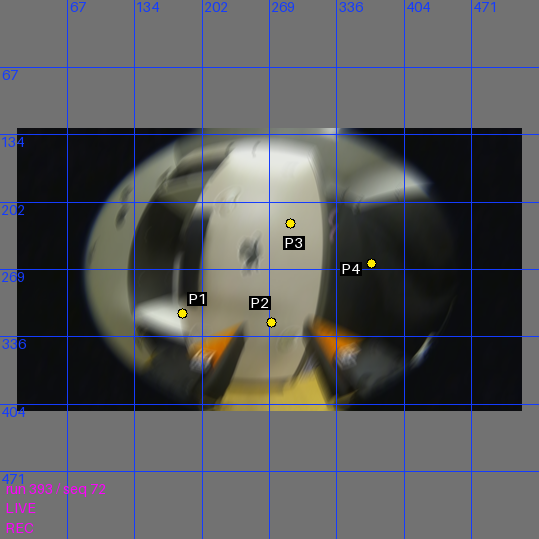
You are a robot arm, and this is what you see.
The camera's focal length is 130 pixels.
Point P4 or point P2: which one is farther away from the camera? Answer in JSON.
{"estimate": "point P4"}
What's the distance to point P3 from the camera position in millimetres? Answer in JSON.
{"estimate_mm": 213}
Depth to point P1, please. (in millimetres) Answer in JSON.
{"estimate_mm": 177}
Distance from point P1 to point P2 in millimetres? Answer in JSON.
{"estimate_mm": 166}
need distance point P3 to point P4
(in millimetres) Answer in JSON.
{"estimate_mm": 898}
